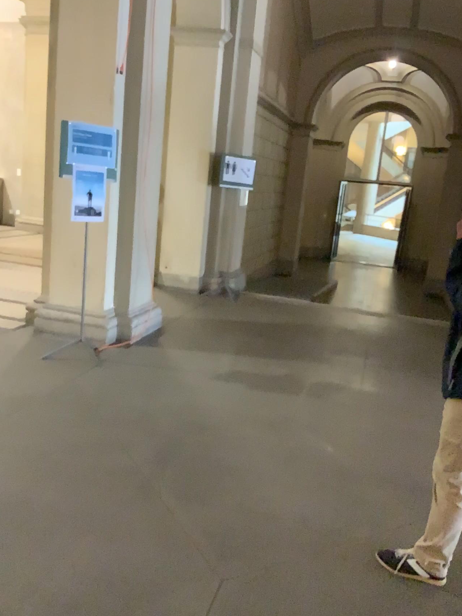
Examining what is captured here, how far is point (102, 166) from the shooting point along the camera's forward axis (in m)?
4.50

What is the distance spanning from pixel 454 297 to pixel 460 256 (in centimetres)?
15

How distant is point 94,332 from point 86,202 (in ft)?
3.76

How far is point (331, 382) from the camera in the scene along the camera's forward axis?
468cm

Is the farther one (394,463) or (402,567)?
(394,463)

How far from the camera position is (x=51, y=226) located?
460 centimetres

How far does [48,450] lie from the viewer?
10.4 ft

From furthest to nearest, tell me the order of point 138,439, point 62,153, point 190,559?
point 62,153, point 138,439, point 190,559

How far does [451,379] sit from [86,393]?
257 cm

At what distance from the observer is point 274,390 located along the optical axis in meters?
4.42

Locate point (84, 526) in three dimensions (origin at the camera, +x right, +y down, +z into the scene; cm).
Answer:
(-64, 95, 254)

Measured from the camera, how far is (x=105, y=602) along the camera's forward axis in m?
2.12

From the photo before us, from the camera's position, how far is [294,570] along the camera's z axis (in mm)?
2396

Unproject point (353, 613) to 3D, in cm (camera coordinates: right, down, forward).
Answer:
(46, 113, 219)

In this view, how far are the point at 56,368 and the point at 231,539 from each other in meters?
2.31

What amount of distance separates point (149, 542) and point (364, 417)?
203 centimetres

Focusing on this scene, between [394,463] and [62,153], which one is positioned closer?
[394,463]

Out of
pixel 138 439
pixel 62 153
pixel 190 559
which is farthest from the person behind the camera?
pixel 62 153

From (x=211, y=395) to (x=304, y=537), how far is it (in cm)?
168

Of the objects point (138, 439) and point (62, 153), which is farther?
point (62, 153)

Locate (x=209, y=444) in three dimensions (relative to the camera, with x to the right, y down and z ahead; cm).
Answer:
(-13, 80, 342)

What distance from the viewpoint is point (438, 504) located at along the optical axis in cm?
229

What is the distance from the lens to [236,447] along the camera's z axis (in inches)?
135
